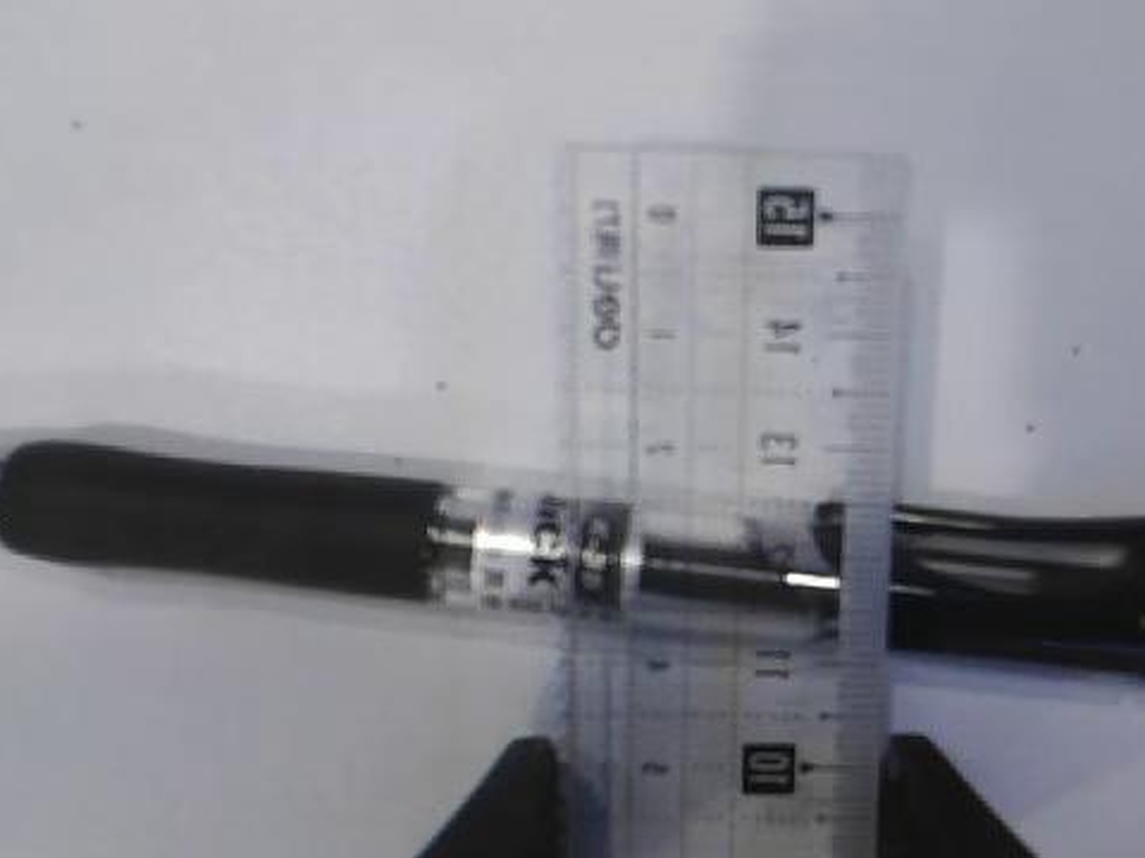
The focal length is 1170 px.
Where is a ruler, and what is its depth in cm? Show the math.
Pixel: (731, 275)
Edge pixels: (567, 645), (882, 649)
Apparent size = √((882 − 567)² + (649 − 645)²) = 315 px
Real size ≈ 3.0 cm
Depth = focal length × real size / apparent size = 1170 × 3.0 / 315 = 11.1 cm
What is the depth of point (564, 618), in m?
0.110
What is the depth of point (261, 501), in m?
0.107
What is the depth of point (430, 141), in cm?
11.1
